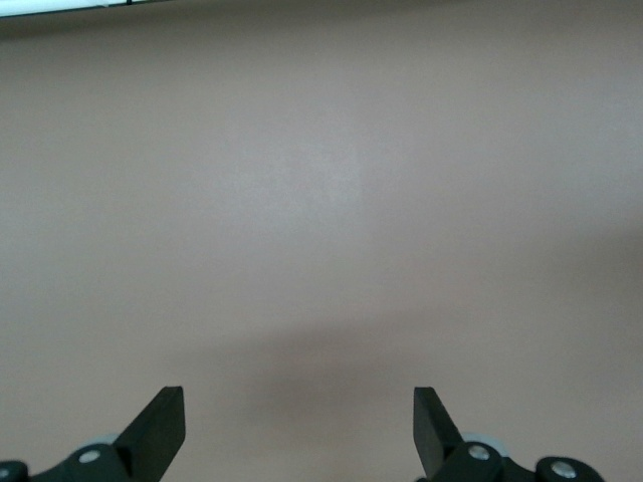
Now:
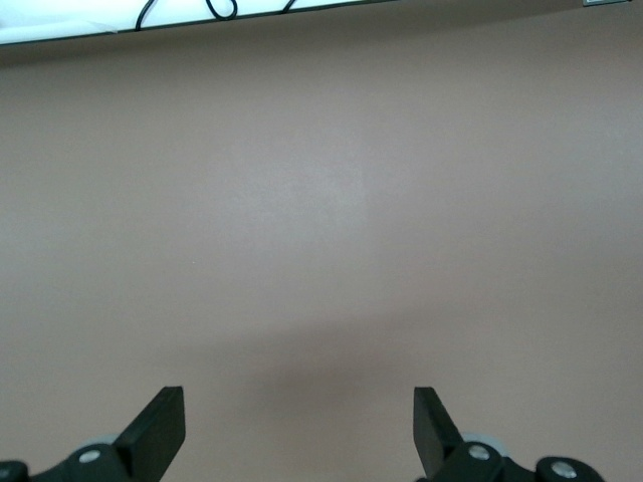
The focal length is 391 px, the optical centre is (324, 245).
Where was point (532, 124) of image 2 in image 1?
[527, 99]
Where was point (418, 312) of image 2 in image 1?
[412, 288]
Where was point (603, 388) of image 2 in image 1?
[596, 363]
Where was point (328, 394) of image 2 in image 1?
[322, 369]
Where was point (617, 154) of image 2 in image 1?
[612, 130]
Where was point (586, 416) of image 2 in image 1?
[578, 391]
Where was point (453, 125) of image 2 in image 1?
[448, 100]
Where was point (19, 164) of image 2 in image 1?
[11, 140]
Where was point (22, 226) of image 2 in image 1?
[15, 202]
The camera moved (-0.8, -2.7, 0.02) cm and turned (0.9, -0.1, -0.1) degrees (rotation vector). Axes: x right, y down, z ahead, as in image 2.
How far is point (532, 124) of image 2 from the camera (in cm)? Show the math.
In image 1: (527, 99)
Lens distortion: small
Without the rotation = (527, 99) rotated by (-0.9, 0.1, 0.1) degrees = (527, 106)
Shift in y = 106 − 124 = -18 px
Pixels from centre = 106 − 245 = -139 px
Depth = (focal length × move down − pixels from centre × move ahead) ÷ shift = (391 × (-2.7) − (-139) × 0.02) ÷ (-18) = (-1055.7 − (-2.78)) ÷ (-18) = -1052.92 ÷ (-18) = 58.5 cm
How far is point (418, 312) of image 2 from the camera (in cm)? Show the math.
In image 1: (412, 288)
Lens distortion: small
Without the rotation = (412, 288) rotated by (-0.9, 0.1, 0.1) degrees = (413, 294)
Shift in y = 294 − 312 = -18 px
Pixels from centre = 294 − 245 = 49 px
Depth = (focal length × move down − pixels from centre × move ahead) ÷ shift = (391 × (-2.7) − 49 × 0.02) ÷ (-18) = (-1055.7 − 0.98) ÷ (-18) = -1056.68 ÷ (-18) = 58.7 cm
